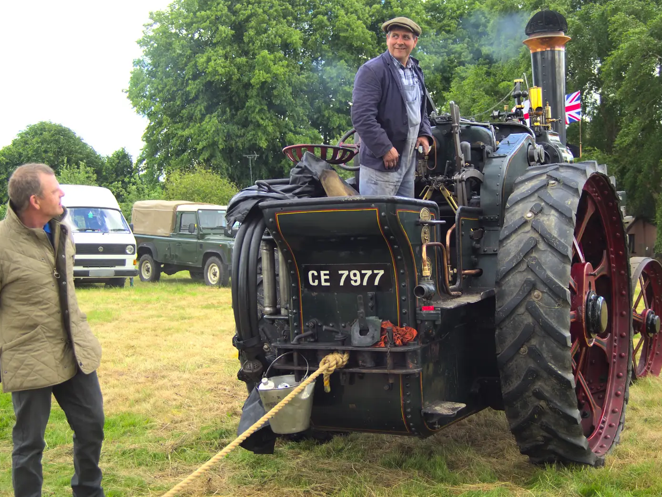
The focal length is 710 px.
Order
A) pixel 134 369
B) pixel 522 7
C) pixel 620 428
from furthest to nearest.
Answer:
pixel 522 7 > pixel 134 369 > pixel 620 428

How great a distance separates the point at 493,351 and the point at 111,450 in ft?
8.29

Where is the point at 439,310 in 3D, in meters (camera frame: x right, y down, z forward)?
(0.51, 0.29, 3.34)

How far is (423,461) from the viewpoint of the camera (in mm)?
4069

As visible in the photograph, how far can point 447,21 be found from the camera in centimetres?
3320

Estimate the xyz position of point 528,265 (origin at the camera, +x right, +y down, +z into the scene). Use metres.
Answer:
(0.98, 0.08, 3.47)

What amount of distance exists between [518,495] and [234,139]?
25985 millimetres

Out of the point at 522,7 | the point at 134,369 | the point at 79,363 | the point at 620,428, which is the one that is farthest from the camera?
the point at 522,7

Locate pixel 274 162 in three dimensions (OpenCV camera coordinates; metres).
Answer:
(-2.38, -3.62, 29.95)

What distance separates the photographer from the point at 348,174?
45.6ft

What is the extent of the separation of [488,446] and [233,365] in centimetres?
346

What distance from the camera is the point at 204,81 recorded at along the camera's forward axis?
93.0 feet

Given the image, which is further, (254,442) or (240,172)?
(240,172)

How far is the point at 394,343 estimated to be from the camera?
3.37 metres

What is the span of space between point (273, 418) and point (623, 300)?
264 centimetres

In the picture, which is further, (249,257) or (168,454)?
(168,454)

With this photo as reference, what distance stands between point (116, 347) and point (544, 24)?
19.6 ft

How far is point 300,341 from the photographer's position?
11.8ft

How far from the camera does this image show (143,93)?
3154 centimetres

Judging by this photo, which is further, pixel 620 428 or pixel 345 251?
pixel 620 428

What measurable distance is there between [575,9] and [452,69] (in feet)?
22.2

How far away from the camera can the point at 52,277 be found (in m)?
3.39

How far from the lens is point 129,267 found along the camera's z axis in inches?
613
